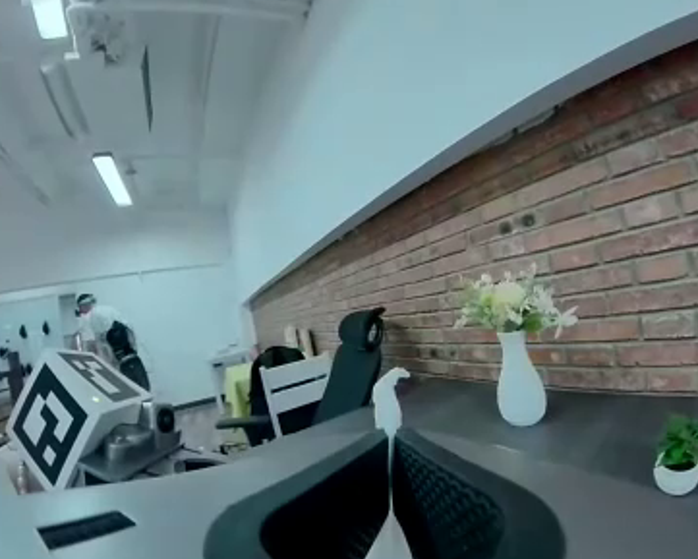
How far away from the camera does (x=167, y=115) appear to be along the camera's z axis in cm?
247.7

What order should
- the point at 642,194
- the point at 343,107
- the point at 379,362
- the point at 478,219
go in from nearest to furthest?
the point at 642,194 < the point at 478,219 < the point at 379,362 < the point at 343,107

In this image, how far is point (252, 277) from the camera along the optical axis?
3199 mm

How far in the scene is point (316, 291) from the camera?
1.96m

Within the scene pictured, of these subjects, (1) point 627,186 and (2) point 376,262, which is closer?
(1) point 627,186

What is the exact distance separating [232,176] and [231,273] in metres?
1.40

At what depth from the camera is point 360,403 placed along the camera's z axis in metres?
0.90

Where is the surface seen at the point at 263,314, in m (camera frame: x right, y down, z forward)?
(-1.047, 0.421, 3.571)

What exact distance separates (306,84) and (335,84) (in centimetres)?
38.9

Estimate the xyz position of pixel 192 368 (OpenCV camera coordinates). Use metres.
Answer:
(-2.215, 1.215, 3.859)

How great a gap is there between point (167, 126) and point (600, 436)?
146.05 inches

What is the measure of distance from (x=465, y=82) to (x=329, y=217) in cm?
84.6

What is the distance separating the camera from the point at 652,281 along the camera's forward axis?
0.39 meters

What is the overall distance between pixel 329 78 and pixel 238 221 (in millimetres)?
2727

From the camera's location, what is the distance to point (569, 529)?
218 millimetres

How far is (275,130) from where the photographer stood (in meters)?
1.99

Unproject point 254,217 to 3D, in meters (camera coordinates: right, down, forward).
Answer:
(-0.925, -0.596, 2.805)

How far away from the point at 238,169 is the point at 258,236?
1.28 metres

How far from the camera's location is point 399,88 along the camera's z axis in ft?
2.70

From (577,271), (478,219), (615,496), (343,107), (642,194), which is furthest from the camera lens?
(343,107)

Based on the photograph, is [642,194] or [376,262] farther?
[376,262]

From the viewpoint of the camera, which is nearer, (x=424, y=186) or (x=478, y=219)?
(x=478, y=219)

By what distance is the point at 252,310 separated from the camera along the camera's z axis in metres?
4.21
